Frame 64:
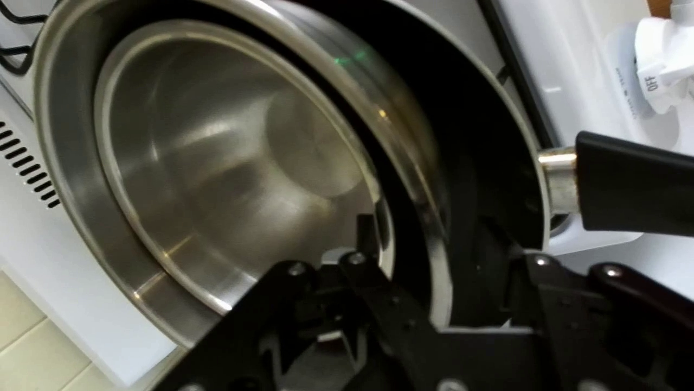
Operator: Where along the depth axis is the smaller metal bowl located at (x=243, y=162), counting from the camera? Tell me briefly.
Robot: About 25.7 centimeters from the camera.
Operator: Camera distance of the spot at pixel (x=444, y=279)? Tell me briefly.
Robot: Roughly 14.5 centimeters from the viewpoint.
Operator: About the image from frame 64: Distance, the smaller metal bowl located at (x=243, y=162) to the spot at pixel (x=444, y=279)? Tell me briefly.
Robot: It comes to 16.0 centimeters.
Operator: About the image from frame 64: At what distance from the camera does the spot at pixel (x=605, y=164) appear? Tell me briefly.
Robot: Around 17.3 centimeters.
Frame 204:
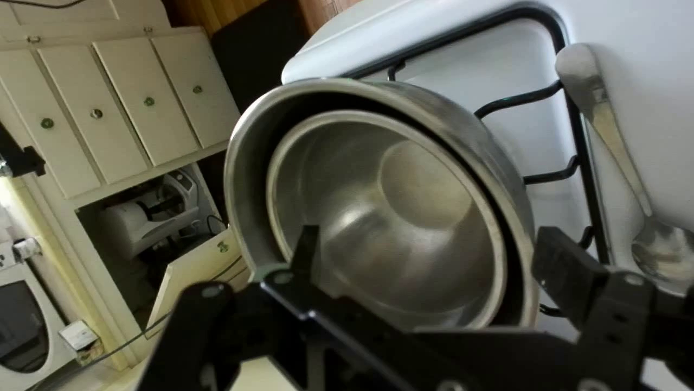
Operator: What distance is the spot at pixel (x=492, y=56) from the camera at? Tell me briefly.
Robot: Roughly 29.3 centimeters.
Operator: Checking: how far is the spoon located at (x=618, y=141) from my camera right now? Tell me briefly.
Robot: It's 26.7 centimeters away.
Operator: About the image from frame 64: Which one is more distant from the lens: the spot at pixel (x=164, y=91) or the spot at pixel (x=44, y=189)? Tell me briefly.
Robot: That's the spot at pixel (x=44, y=189).
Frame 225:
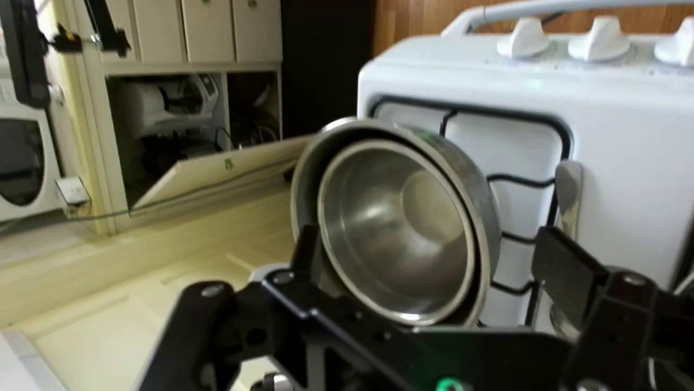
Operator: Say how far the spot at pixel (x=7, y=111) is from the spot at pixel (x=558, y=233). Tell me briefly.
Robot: Roughly 172.1 centimeters.
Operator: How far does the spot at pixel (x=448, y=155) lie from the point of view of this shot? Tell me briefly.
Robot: It's about 30.9 centimeters away.
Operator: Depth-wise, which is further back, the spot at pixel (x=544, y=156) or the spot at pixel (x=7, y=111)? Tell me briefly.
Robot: The spot at pixel (x=7, y=111) is deeper.
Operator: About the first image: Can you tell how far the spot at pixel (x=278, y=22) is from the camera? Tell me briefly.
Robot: I'd say 12.2 centimeters.
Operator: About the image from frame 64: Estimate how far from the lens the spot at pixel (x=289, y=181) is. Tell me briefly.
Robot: Looks like 26.3 centimeters.
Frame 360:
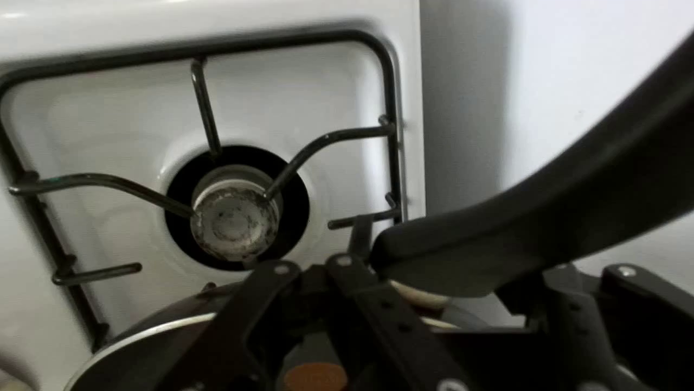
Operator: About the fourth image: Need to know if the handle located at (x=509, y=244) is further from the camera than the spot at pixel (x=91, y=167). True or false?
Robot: False
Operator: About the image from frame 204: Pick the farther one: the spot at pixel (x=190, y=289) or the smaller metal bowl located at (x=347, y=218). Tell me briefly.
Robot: The smaller metal bowl located at (x=347, y=218) is further away.
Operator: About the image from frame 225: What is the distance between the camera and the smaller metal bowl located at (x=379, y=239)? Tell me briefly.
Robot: Roughly 42.9 centimeters.
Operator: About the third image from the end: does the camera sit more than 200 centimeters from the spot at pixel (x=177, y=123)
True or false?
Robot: False
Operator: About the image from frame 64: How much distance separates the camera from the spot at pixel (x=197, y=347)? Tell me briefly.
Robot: It's roughly 8.8 centimeters from the lens.
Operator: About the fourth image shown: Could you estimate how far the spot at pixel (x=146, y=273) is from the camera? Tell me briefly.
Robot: It's 27.7 centimeters away.
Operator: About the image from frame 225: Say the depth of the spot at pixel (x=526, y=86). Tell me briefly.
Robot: Around 38.1 centimeters.
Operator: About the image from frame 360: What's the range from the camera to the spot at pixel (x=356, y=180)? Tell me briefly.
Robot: Estimated at 28.6 centimeters.
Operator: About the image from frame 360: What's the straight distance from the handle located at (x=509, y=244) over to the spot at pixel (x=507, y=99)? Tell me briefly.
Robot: I get 23.8 centimeters.
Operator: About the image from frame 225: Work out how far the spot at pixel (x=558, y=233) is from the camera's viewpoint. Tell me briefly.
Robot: It's 14.7 centimeters away.
